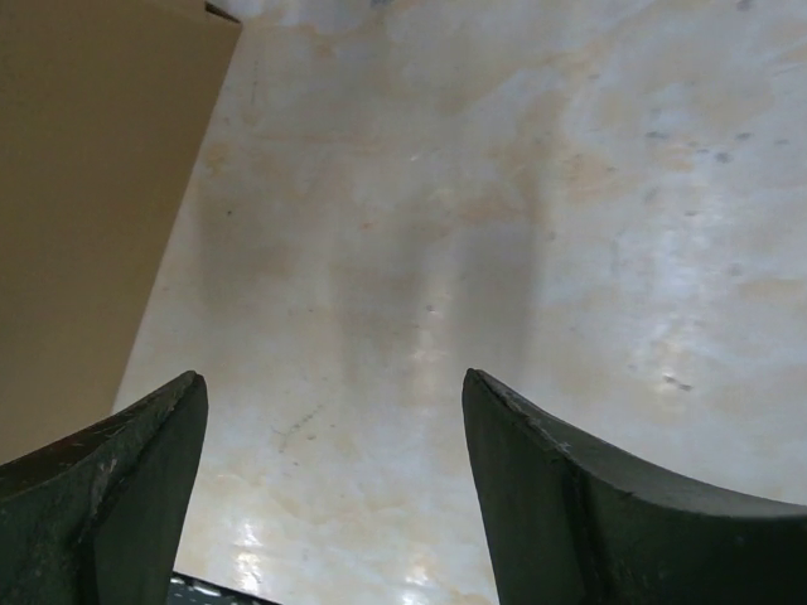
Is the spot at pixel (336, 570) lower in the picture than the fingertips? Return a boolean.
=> true
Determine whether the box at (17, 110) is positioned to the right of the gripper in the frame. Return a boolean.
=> false
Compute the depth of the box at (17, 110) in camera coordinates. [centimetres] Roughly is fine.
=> 13 cm
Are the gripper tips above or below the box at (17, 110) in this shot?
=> below
